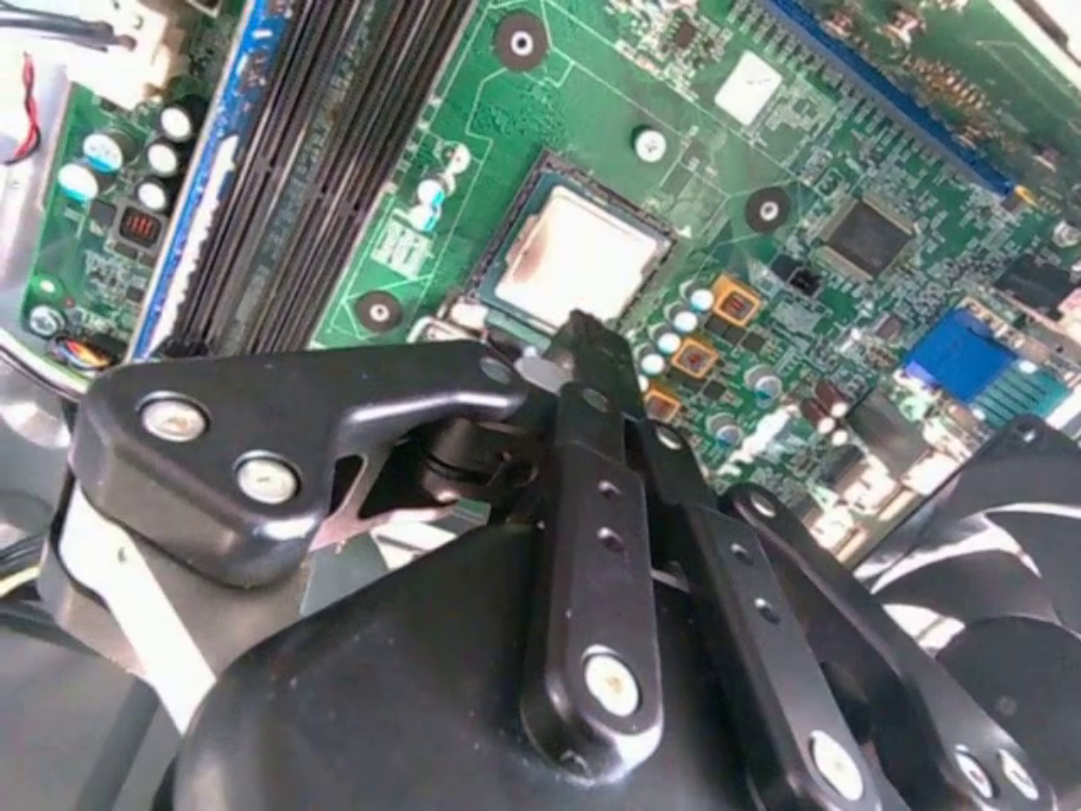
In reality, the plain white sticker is 12 mm wide.
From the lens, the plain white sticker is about 158 mm away.
